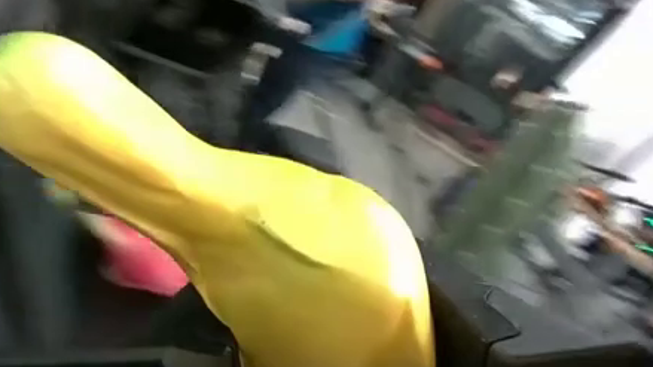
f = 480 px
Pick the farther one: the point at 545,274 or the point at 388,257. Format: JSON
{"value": "point at 545,274"}
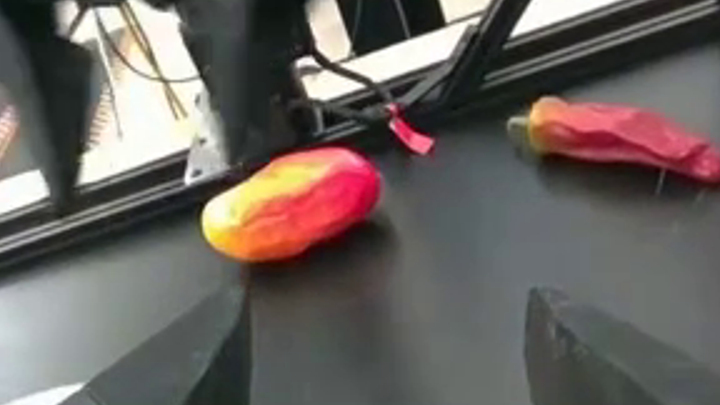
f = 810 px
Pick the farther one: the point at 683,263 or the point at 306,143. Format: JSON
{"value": "point at 306,143"}
